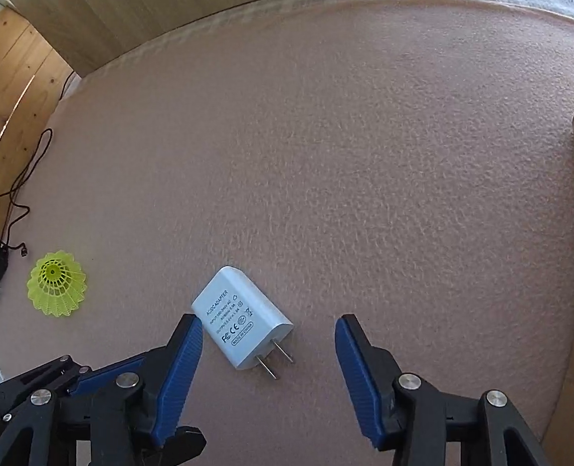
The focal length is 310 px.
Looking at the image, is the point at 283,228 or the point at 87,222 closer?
the point at 283,228

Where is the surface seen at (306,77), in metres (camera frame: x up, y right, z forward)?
(0.117, 0.016, 0.211)

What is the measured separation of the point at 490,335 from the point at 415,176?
0.303 ft

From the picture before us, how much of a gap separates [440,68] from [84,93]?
1.782ft

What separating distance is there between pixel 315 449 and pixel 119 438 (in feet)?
0.394

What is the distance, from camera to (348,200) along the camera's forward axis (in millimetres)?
170

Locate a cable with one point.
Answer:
(12, 195)

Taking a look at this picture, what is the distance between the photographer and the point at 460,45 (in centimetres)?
16.7

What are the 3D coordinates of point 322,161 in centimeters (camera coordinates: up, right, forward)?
(4.4, 2.2, 18.4)

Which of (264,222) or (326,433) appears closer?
(326,433)

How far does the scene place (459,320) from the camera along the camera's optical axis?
0.420 feet

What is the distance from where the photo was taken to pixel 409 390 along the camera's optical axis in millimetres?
71

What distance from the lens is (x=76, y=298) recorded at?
9.59 inches

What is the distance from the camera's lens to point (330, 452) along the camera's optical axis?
13.0 cm

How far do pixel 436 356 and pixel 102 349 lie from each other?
0.247 m

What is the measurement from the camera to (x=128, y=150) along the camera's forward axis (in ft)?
0.915

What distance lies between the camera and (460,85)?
0.160m
